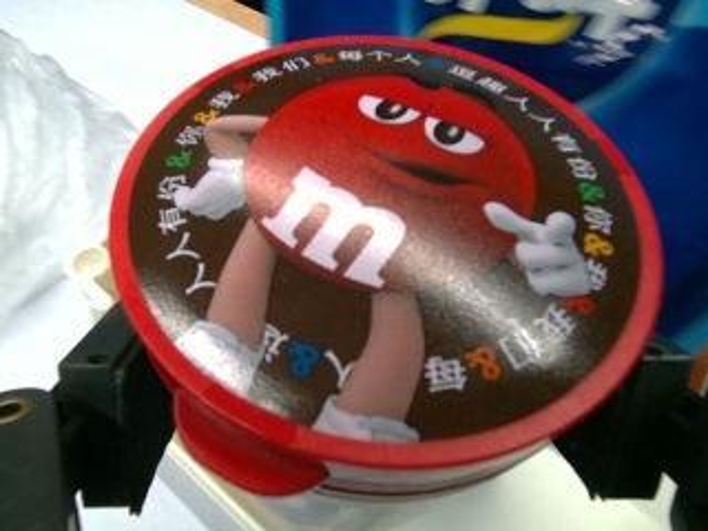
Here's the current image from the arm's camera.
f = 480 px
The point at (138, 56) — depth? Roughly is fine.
About 42 centimeters from the camera.
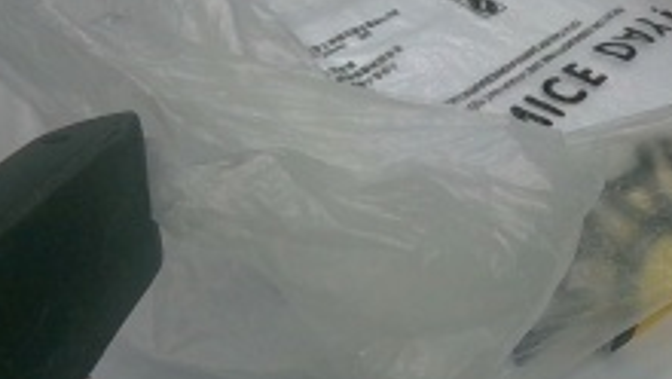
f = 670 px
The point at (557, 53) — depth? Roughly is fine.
About 24 centimeters from the camera.
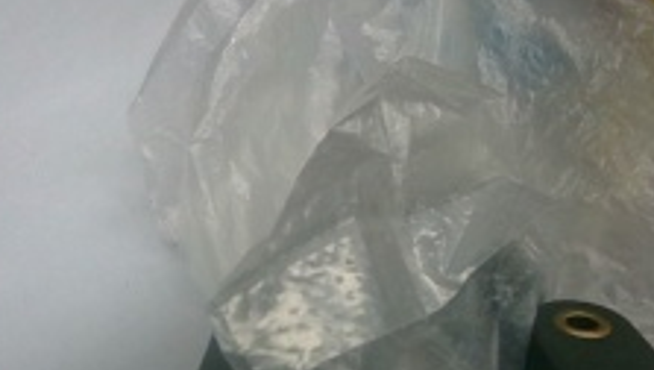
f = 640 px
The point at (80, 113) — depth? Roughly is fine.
About 18 centimeters from the camera.
